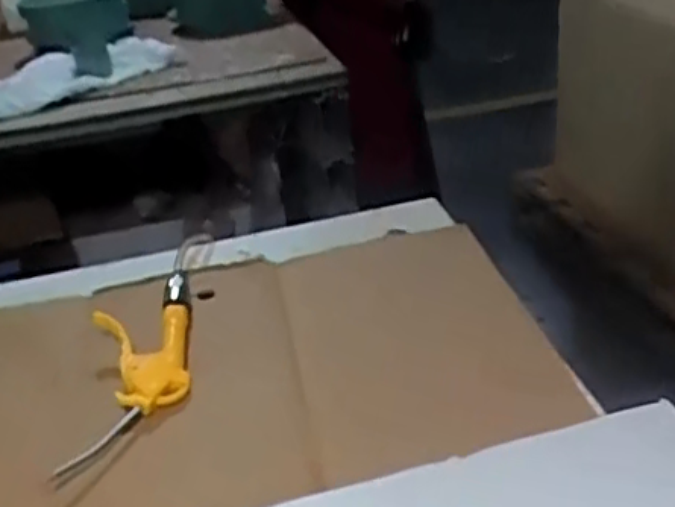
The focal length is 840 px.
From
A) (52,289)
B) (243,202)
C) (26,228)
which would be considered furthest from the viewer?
(243,202)

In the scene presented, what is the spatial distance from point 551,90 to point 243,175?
4.000 feet

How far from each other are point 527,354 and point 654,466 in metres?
0.298

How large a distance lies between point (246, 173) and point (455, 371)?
0.975 meters

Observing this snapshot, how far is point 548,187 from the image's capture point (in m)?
2.243

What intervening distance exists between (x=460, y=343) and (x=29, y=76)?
100.6cm

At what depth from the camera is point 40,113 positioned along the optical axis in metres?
1.379

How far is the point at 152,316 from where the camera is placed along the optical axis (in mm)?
864

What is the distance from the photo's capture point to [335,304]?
933 mm

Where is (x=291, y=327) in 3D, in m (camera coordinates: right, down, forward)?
(-0.051, 0.084, 0.960)

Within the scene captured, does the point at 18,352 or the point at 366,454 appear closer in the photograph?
the point at 18,352

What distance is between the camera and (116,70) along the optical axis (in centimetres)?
156.6

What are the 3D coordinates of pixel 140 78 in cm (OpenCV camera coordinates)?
(-35.4, -31.5, 153.4)

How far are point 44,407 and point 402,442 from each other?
0.448 meters

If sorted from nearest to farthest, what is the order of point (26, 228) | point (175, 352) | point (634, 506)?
point (634, 506) → point (175, 352) → point (26, 228)

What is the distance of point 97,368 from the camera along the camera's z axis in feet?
2.532

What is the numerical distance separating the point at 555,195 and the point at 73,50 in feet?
4.314

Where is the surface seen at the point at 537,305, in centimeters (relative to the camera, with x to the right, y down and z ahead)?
(49.7, 13.0, 207.2)

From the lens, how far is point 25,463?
72.3 centimetres

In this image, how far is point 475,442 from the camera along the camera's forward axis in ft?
3.184

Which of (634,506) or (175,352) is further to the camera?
(175,352)

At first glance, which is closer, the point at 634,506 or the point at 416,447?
the point at 634,506

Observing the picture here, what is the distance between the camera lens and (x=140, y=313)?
0.858 m
